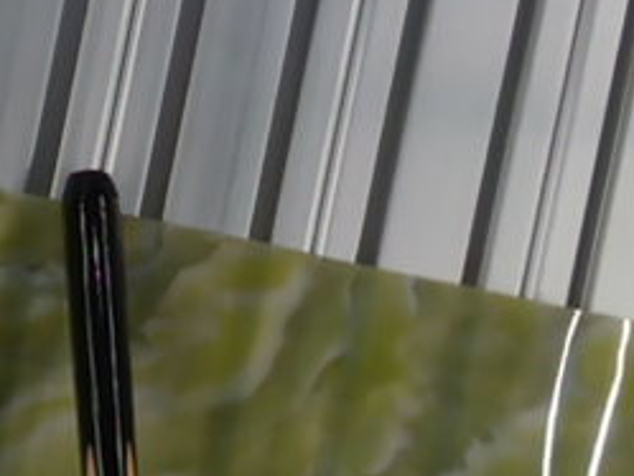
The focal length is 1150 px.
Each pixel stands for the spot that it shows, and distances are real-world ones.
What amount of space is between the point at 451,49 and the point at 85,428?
0.189 m

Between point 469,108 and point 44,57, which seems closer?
point 44,57

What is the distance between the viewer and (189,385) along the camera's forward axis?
40.4cm

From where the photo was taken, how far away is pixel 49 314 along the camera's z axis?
39.1cm

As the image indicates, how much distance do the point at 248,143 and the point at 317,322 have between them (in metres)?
0.068

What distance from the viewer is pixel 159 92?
40.1cm

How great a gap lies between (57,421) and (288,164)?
0.402ft

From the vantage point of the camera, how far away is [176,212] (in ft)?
1.323

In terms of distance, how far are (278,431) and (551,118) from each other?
152 mm

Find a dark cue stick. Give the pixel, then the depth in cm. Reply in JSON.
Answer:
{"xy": [95, 352], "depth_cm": 37.5}

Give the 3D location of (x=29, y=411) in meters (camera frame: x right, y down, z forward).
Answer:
(-0.099, 0.060, 0.390)

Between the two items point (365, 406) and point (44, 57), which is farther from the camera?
point (365, 406)

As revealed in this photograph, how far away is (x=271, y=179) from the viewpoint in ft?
1.349

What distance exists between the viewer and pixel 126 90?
398mm

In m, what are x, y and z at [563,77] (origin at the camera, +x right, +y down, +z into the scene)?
(0.089, -0.059, 0.437)

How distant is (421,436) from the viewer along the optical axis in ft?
1.391

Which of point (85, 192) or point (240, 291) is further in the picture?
point (240, 291)

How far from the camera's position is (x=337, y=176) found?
417 millimetres
